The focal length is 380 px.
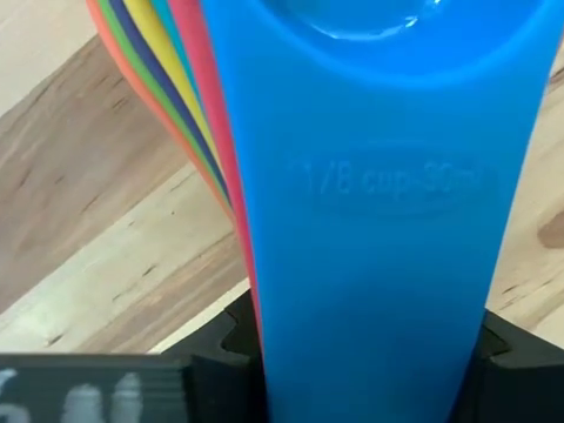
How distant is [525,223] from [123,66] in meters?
0.15

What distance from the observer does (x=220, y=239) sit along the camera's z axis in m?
0.14

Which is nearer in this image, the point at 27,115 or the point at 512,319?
the point at 27,115

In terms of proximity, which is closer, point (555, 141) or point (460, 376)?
point (460, 376)

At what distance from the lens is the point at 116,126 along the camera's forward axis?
0.12 metres

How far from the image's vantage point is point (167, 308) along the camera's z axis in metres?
0.14

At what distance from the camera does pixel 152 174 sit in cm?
12.8

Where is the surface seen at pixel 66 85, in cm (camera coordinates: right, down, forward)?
(-6.4, -3.8, 11.9)

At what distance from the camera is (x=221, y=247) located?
0.14m

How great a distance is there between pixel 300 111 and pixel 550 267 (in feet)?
0.51

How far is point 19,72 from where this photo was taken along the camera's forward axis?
11.7cm

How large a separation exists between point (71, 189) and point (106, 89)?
34mm

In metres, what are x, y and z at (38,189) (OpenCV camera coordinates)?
(-0.078, -0.007, 0.128)

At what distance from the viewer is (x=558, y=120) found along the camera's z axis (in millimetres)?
129

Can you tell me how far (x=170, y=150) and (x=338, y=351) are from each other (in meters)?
0.09

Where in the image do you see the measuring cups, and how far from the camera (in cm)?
(393, 223), 4.9 cm

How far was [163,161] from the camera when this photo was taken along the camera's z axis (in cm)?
12.7

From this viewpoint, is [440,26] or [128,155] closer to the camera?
[440,26]
